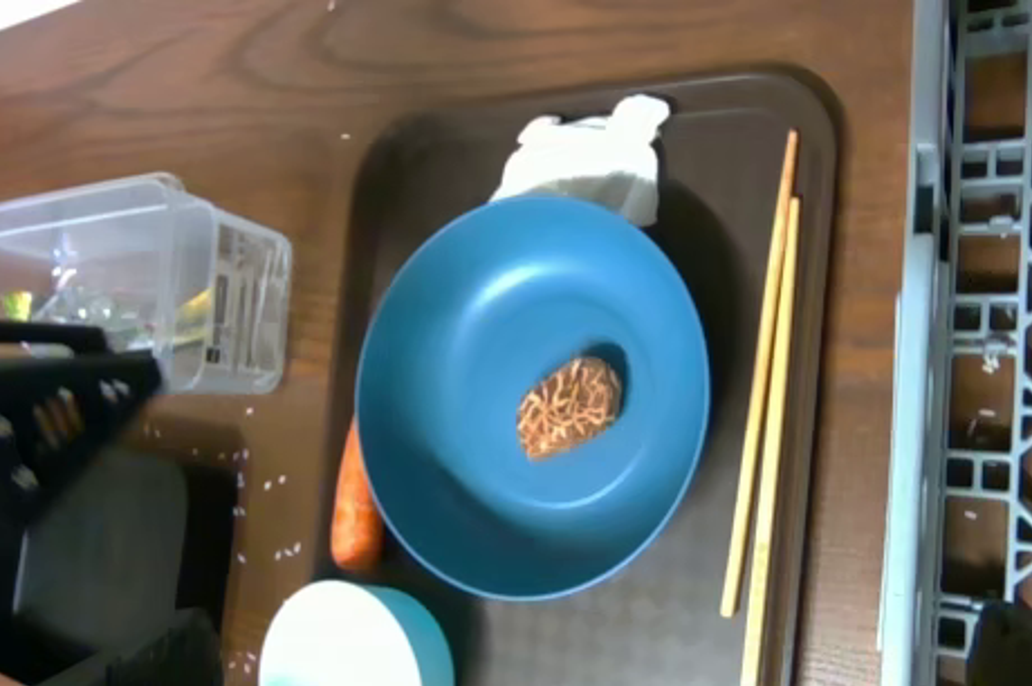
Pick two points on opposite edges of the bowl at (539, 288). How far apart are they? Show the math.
Real span ≈ 20.1 cm
Edge pixels: (532, 198), (532, 597)
Span in the image = 597 - 198 = 399 px
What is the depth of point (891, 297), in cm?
33.6
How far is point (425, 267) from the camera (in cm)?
39.8
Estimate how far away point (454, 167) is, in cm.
45.2
